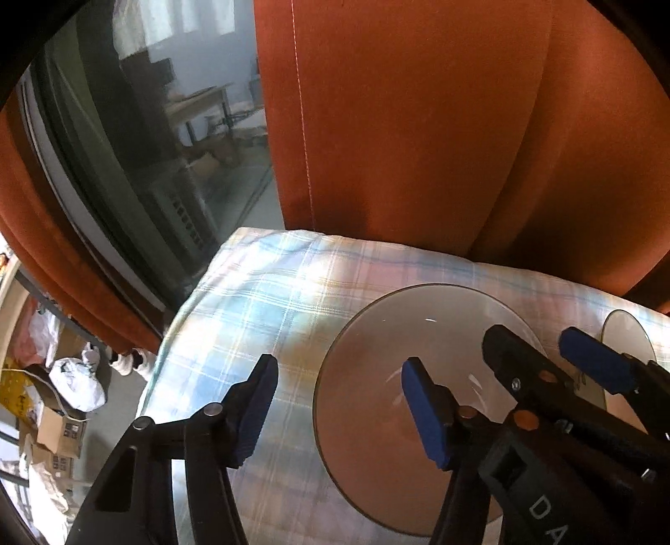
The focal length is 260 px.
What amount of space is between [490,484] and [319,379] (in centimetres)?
8.2

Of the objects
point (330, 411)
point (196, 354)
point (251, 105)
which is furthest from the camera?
point (251, 105)

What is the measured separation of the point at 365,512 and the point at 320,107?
251 mm

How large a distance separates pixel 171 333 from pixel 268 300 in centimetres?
9.6

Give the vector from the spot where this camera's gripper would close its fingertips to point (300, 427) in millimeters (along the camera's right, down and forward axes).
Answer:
(-25, 57, 28)

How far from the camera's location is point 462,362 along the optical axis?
145mm

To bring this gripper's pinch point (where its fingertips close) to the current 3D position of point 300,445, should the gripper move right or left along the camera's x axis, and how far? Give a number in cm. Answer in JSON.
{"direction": "left", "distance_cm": 2.5}

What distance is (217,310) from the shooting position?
209 millimetres

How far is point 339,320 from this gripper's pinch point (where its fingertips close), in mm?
73

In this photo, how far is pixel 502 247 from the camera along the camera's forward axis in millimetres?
217

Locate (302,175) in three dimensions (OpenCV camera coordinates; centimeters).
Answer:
(-3.3, -11.3, 22.9)

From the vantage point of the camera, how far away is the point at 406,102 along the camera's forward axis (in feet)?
0.42

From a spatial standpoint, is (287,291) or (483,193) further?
(287,291)

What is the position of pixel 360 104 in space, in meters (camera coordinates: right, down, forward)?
(0.016, -0.135, 0.148)

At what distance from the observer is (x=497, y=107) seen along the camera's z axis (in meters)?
0.10

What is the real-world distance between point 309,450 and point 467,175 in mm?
222

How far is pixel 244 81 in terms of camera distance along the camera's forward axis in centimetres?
146.9

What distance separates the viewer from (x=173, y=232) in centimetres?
103.1

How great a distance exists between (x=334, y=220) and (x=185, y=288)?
3.596 ft

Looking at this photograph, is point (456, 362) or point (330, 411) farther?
point (456, 362)

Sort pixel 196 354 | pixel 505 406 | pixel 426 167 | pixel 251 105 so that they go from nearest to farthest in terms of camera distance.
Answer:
pixel 505 406 → pixel 426 167 → pixel 196 354 → pixel 251 105

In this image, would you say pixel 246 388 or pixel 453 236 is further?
pixel 453 236

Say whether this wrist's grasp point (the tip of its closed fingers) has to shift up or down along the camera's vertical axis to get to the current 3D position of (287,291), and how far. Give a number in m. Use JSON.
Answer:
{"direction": "up", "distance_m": 0.036}

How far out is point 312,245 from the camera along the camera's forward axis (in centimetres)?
24.3

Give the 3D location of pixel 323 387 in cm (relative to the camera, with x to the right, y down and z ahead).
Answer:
(-0.6, 4.2, 11.0)

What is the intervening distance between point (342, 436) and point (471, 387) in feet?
0.31

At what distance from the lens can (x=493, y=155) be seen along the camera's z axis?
0.443 feet
